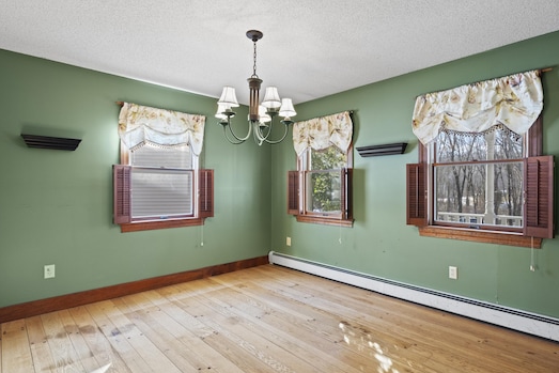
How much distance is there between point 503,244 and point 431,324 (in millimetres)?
999

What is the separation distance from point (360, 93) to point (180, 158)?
252 cm

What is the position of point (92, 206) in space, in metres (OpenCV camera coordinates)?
(-2.05, 0.23, 3.66)

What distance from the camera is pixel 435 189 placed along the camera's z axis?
3424mm

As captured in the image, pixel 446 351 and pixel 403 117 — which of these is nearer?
pixel 446 351

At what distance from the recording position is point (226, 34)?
109 inches

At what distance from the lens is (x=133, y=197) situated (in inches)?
158

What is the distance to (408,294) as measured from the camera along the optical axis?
3509mm

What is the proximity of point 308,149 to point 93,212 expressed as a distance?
283 centimetres

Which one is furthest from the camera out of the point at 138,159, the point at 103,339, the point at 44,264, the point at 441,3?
the point at 138,159

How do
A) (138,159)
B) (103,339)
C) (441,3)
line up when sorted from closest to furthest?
(441,3) < (103,339) < (138,159)

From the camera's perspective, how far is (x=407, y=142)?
360 centimetres

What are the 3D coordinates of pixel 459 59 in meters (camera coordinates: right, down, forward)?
(1.83, -1.29, 3.21)

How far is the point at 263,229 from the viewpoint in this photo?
5.21 m

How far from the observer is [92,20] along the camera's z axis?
2625 millimetres

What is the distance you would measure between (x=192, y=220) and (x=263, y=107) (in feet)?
7.50

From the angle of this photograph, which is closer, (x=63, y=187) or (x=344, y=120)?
(x=63, y=187)

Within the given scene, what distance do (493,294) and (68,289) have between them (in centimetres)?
425

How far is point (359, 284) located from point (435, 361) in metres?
1.74

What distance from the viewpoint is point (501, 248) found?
2.87 metres

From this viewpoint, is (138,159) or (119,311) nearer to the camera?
(119,311)

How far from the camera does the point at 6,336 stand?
2850 mm

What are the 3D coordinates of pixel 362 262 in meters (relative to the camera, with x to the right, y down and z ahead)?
(1.06, 0.96, 4.02)
